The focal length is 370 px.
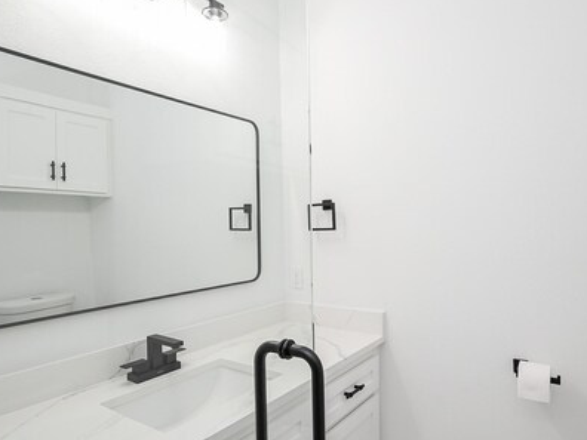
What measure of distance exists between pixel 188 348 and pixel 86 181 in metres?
0.67

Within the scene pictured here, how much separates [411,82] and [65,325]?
156cm

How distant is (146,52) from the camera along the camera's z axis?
4.35ft

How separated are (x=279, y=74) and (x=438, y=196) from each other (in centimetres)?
82

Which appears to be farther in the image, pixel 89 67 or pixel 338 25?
pixel 338 25

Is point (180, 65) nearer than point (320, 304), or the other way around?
point (180, 65)

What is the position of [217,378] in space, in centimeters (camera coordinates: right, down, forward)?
(-23, 52, 124)

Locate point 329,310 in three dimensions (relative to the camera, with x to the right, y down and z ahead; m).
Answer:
(0.19, 0.46, 1.82)

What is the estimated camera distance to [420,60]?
61.9 inches

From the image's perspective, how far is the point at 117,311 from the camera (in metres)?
1.33

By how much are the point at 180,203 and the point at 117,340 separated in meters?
0.55

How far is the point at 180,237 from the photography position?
47.9 inches

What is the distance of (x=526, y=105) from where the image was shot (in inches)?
51.2

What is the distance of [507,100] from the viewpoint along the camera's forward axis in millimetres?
1346

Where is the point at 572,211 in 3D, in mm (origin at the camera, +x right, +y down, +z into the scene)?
(1026, -34, 1193)

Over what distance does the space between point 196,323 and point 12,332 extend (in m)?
0.51

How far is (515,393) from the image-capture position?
1.29m

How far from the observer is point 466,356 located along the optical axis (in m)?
1.42

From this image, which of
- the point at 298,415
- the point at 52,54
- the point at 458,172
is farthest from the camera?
the point at 458,172

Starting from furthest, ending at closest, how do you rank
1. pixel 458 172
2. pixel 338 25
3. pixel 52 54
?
pixel 338 25 > pixel 458 172 > pixel 52 54

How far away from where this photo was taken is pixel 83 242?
46.3 inches

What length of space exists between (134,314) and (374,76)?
1395 millimetres

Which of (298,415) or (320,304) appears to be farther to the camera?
(320,304)
